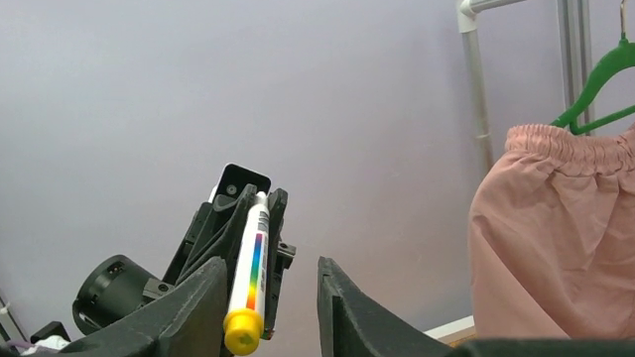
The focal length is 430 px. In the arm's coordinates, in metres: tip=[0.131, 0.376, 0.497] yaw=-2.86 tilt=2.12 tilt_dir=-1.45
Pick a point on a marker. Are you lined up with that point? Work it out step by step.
Marker: pixel (244, 318)
Where the gripper would land if lowered vertically: (271, 268)
Gap right in the image: about -0.004 m
Gap up in the image: about -0.040 m
Image right, in the arm's axes = (cos(yaw), sin(yaw)) = (cos(-2.86), sin(-2.86)) = (-0.961, -0.278)
Image up, in the arm's axes = (-sin(yaw), cos(yaw)) = (0.278, -0.961)
Move = gap right * image right + gap up * image up = -0.004 * (-0.961, -0.278) + (-0.040) * (0.278, -0.961) = (-0.007, 0.040) m
New position = tip + move = (0.131, 0.376) + (-0.007, 0.040) = (0.124, 0.416) m
Distance to move = sqrt((-0.007)^2 + 0.040^2) = 0.041 m
Lined up (within 0.02 m)? 0.041 >= 0.02, so no
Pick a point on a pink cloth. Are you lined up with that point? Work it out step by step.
Pink cloth: pixel (591, 234)
Where the gripper would land if lowered vertically: (271, 268)
Gap right in the image: about 0.278 m
Gap up in the image: about 0.261 m
Image right, in the arm's axes = (cos(yaw), sin(yaw)) = (cos(-2.86), sin(-2.86)) = (-0.961, -0.278)
Image up, in the arm's axes = (-sin(yaw), cos(yaw)) = (0.278, -0.961)
Move = gap right * image right + gap up * image up = 0.278 * (-0.961, -0.278) + 0.261 * (0.278, -0.961) = (-0.195, -0.328) m
New position = tip + move = (0.131, 0.376) + (-0.195, -0.328) = (-0.064, 0.048) m
Distance to move = sqrt((-0.195)^2 + (-0.328)^2) = 0.382 m
Lined up (within 0.02 m)? 0.382 >= 0.02, so no
